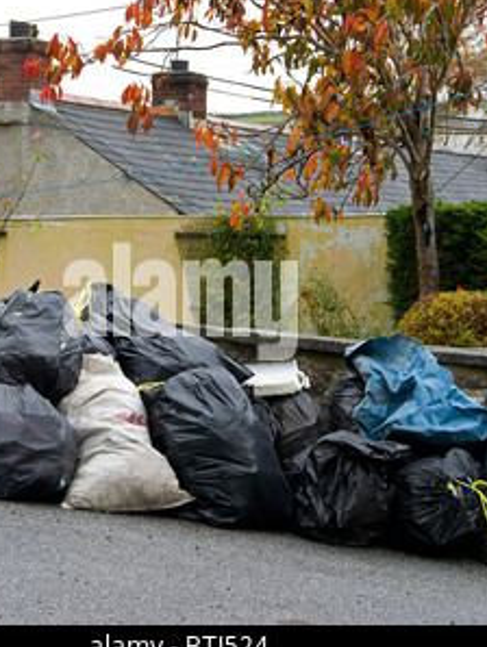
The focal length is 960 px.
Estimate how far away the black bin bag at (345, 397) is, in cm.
539.8
